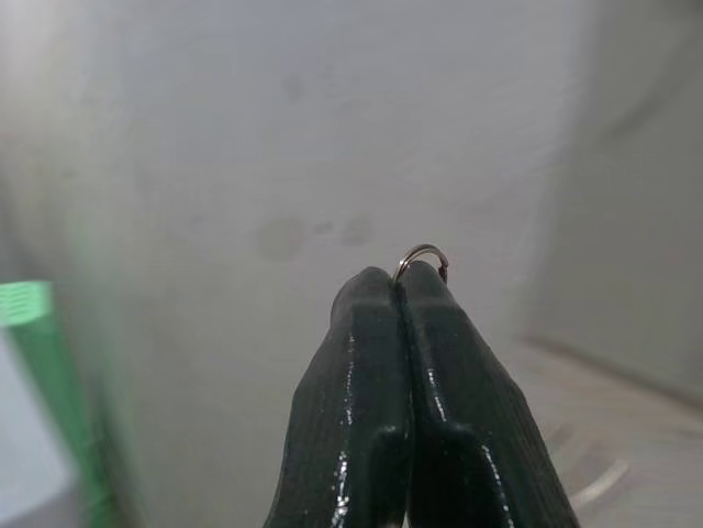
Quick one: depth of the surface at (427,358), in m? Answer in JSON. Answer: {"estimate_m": 0.07}
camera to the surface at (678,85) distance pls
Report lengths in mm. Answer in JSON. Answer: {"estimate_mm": 182}
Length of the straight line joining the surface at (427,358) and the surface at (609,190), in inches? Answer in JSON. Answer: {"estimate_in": 7}
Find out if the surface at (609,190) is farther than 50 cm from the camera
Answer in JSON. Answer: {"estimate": false}
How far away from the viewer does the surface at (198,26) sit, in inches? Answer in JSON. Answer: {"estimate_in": 18}
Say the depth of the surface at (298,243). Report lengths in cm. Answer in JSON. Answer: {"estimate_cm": 39}
